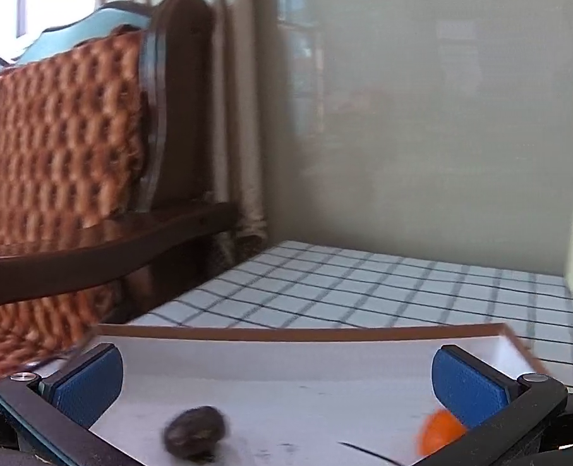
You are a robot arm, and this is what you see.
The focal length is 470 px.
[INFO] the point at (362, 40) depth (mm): 656
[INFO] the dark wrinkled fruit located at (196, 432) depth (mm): 258
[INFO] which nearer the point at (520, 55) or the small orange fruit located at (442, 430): small orange fruit located at (442, 430)
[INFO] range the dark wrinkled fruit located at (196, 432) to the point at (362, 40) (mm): 591
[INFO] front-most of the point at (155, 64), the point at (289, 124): point at (155, 64)
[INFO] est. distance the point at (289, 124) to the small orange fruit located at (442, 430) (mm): 583
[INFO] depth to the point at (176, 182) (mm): 677
